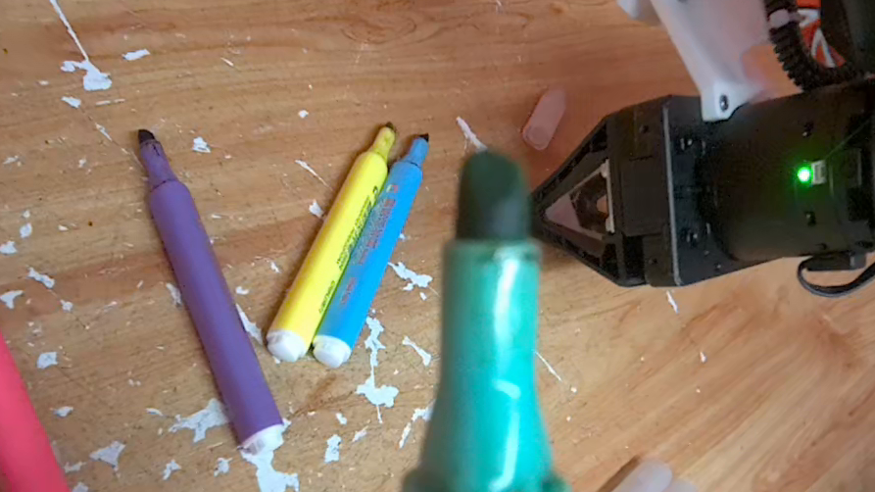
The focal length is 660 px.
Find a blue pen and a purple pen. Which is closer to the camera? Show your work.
Blue pen: at (392, 210), depth ≈ 28.5 cm
Purple pen: at (170, 202), depth ≈ 24.0 cm
Depths: 24.0 < 28.5
Closer to the camera: purple pen
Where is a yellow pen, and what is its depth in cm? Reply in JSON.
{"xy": [319, 271], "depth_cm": 26.0}
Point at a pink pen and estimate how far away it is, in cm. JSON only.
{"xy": [6, 422], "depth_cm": 19.4}
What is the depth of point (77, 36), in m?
0.259
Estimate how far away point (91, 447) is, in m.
0.214
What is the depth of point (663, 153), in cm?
24.4
